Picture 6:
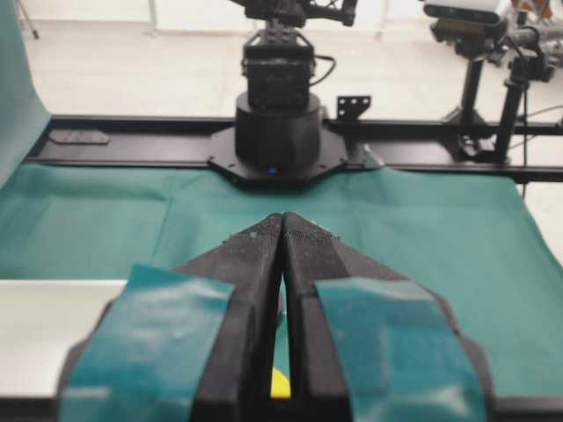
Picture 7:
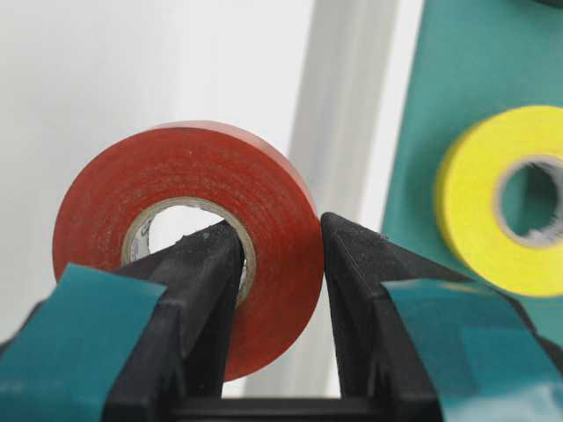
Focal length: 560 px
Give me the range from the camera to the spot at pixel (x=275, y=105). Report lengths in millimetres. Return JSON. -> {"value_mm": 246}
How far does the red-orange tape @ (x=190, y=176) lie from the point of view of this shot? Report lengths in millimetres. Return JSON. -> {"value_mm": 120}
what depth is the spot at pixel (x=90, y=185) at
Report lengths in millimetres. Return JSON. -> {"value_mm": 122}
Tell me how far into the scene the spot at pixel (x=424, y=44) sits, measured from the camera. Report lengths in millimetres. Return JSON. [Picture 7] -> {"value_mm": 239}
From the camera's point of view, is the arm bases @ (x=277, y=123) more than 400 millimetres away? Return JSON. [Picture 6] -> {"value": true}
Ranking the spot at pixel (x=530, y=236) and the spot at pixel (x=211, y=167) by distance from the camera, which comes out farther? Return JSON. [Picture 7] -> {"value": "spot at pixel (x=530, y=236)"}
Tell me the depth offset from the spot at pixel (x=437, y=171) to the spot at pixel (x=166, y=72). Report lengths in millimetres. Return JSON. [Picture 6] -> {"value_mm": 2457}
